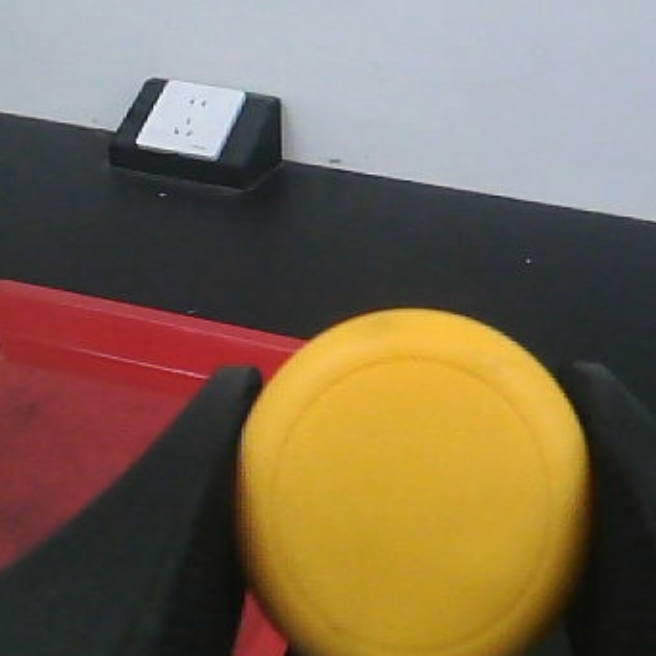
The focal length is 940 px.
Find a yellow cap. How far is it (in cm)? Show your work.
Position in the image: (415, 461)
Opposite edges: (240, 498), (587, 498)
Size in pixels = 587 − 240 = 347 px
Physical size ≈ 3.5 cm
Distance = focal length × physical size ÷ size in pixels = 940 × 3.5 ÷ 347 = 9.5 cm
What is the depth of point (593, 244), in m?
0.845
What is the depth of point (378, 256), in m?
0.803
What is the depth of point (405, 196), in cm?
91.8
